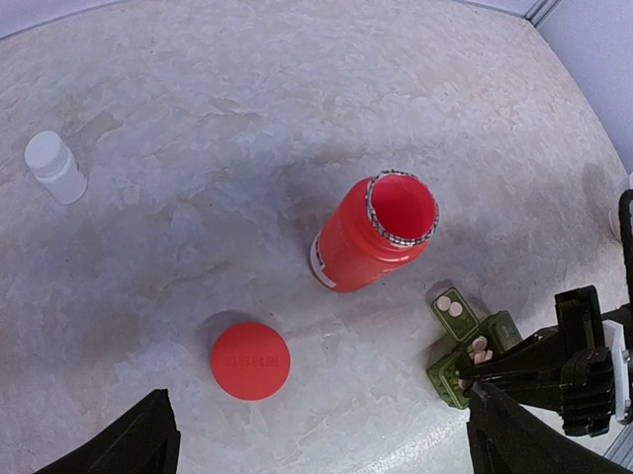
> width of the red plastic bottle @ (x=381, y=227)? Give it in centimeters. No need to be exact.
About 5 cm.
> Give me the depth of the red plastic bottle @ (x=381, y=227). Give it in centimeters. No need to be exact.
About 16 cm.
> Next, the distance between the small white bottle @ (x=49, y=158) and the red plastic bottle @ (x=381, y=227). Give it in centimeters. No need to be exact.
About 21 cm.
> What's the camera's distance to the small white bottle @ (x=49, y=158)? Give it in centimeters. No need to be exact.
About 18 cm.
